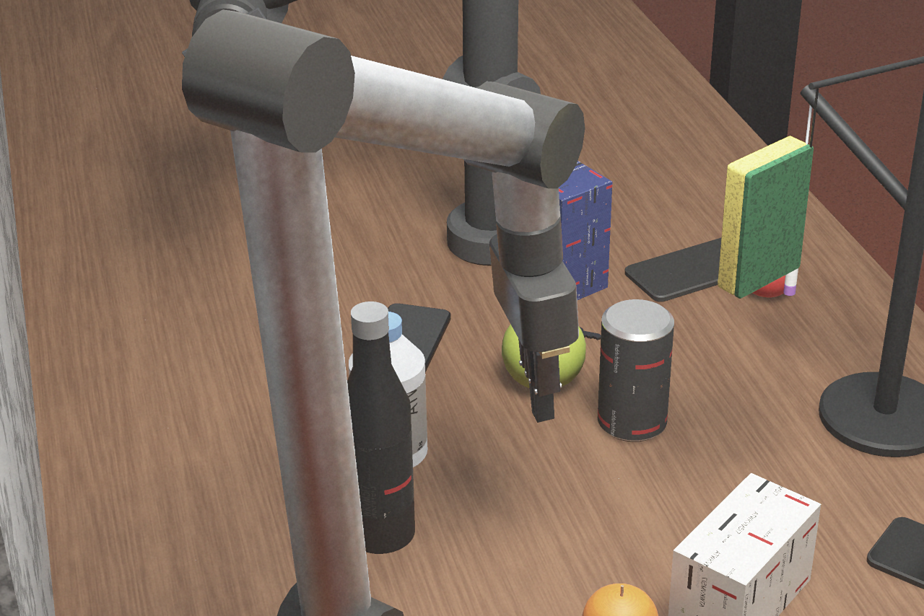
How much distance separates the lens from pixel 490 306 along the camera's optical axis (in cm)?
172.5

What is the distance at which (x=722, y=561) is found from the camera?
1268mm

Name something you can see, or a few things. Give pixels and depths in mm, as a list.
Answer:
- phone (678, 271): 1762 mm
- can (634, 369): 1479 mm

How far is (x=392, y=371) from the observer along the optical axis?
1.33 m

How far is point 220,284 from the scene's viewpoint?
1767mm

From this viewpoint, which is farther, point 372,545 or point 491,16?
point 491,16

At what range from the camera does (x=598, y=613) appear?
1.27m

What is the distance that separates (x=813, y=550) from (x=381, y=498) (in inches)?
14.22

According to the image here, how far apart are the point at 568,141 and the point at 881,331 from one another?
611mm

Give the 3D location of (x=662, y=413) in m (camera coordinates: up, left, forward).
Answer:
(-0.099, -0.187, 1.521)

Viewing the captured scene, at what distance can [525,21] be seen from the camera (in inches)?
92.23

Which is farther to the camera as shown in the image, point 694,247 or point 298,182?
point 694,247

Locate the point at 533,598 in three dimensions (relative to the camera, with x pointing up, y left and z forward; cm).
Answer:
(-24.2, -6.0, 135.7)

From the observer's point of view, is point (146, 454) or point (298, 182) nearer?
point (298, 182)

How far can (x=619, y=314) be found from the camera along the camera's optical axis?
1489mm

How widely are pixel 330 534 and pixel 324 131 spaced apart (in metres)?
0.30

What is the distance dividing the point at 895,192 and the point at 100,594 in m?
0.77

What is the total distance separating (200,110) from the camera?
90.4 cm
